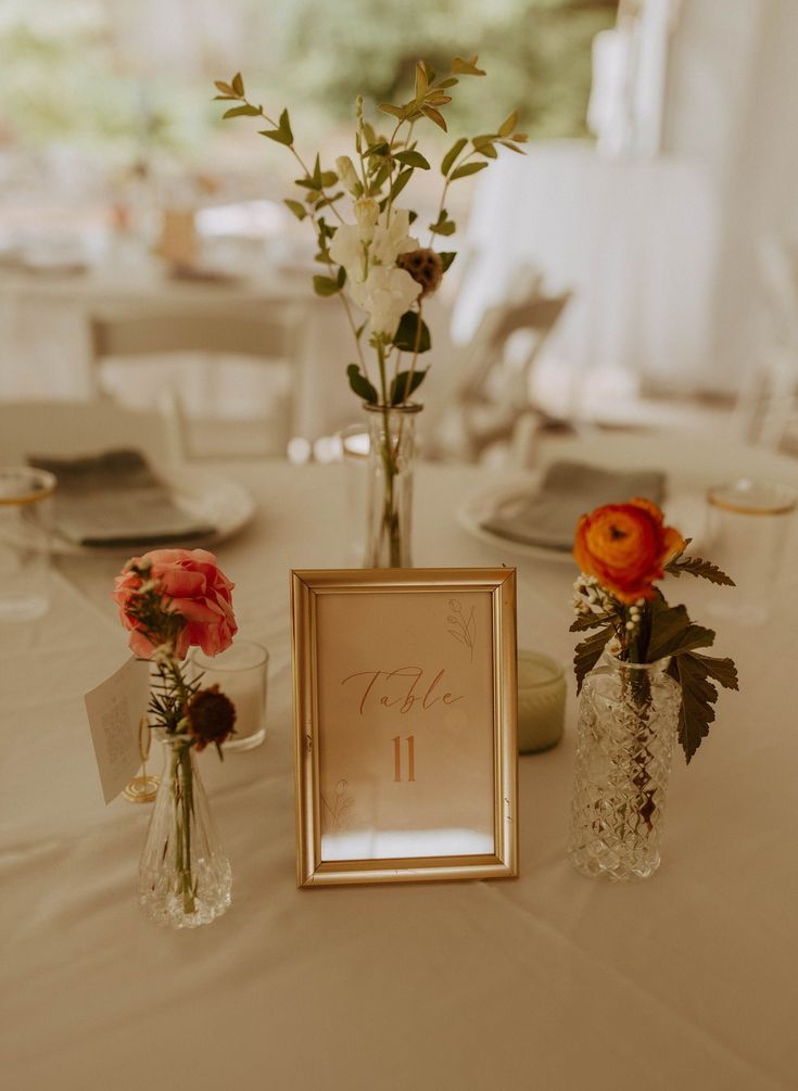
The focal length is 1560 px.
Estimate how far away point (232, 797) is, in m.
1.12
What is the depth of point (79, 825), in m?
1.09
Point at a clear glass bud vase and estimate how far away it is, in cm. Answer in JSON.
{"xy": [623, 769], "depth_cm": 103.6}
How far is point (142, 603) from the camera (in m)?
0.96
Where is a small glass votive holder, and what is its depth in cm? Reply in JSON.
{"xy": [238, 687], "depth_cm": 115.5}
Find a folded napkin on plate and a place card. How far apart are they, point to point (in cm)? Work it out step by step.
Folded napkin on plate: pixel (118, 503), depth ≈ 154.1 cm
Place card: pixel (405, 723), depth ≈ 105.9 cm
Offset in the image plane ≈ 32.6 cm
Depth offset = 154.1 − 105.9 = 48.2 cm
Straight-line distance = √(offset in the image plane² + depth offset²) = √(32.6² + 48.2²) = 58.2 cm
